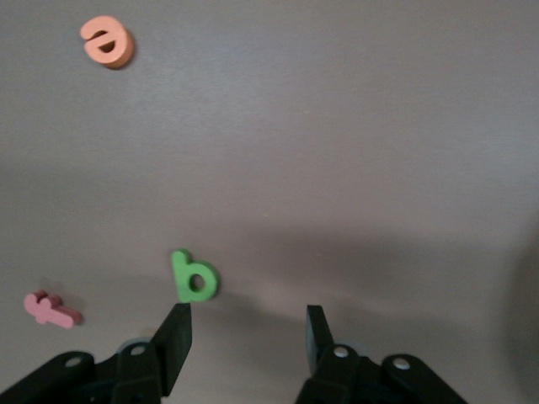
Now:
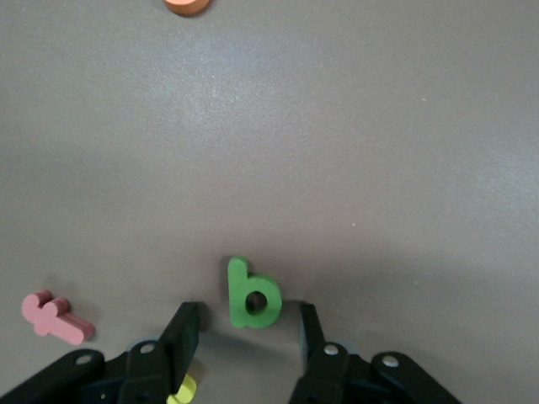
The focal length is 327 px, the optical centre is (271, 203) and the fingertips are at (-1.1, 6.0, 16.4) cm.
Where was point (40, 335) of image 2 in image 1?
[41, 323]
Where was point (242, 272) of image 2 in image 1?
[183, 260]
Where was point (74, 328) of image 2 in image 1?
[66, 316]
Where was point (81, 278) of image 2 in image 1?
[66, 278]
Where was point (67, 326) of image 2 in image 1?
[60, 315]
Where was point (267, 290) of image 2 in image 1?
[204, 272]
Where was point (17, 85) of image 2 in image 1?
out of view
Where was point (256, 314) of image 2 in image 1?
[198, 291]
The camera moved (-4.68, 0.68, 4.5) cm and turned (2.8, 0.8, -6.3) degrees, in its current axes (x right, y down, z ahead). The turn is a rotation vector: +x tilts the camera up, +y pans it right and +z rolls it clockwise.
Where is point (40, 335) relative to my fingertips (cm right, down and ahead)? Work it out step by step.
Match in image 1: (41, 323)
Lens distortion: small, but the shift is too small to rely on once the turn is undone
Depth by eye ≈ 15.2 cm
Right of the camera ≈ -10.9 cm
Down from the camera ≈ 6.2 cm
Offset = (right, down, depth) - fingertips = (-10.9, 6.2, 15.2) - (-1.1, 6.0, 16.4) = (-9.8, 0.2, -1.2) cm
Would closing now pinch that exact spot? no
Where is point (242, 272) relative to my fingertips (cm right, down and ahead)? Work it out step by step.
Match in image 1: (183, 260)
Lens distortion: small
Corrected for the turn = (183, 260) rotated by (-2.8, -0.8, 6.3) degrees = (171, 266)
Shift in x = 171 - 242 = -71 px
Pixels from centre = 171 - 271 = -100 px
Depth = (focal length · move right - pixels from centre · move ahead) / shift = (327 · (-4.68) - (-100) · 4.5) / (-71) = (-1530.36 - (-450)) / (-71) = -1080.36 / (-71) = 15.2 cm
Right of the camera = (x - centre x) · depth / focal length = (242 - 271) · 15.2 / 327 = -1.3 cm
Down from the camera = (y - centre y) · depth / focal length = (272 - 203) · 15.2 / 327 = 3.2 cm
Offset = (right, down, depth) - fingertips = (-1.3, 3.2, 15.2) - (-1.1, 6.0, 16.4) = (-0.2, -2.8, -1.2) cm
Would closing now pinch that exact spot? no
